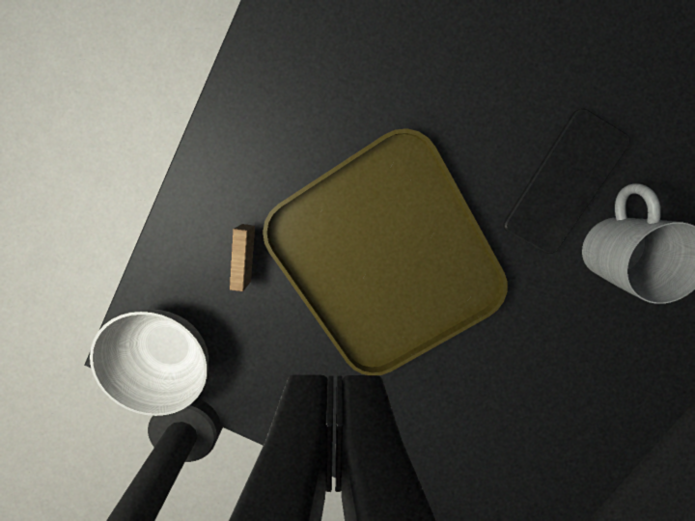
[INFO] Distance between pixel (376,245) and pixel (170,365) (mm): 305
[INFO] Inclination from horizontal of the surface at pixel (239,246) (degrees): 1
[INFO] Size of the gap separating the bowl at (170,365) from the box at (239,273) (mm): 63
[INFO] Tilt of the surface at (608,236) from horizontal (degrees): 85
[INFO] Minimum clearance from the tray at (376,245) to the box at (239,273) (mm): 13
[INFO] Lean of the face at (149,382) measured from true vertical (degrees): 40
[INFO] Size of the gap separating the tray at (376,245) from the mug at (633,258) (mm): 98
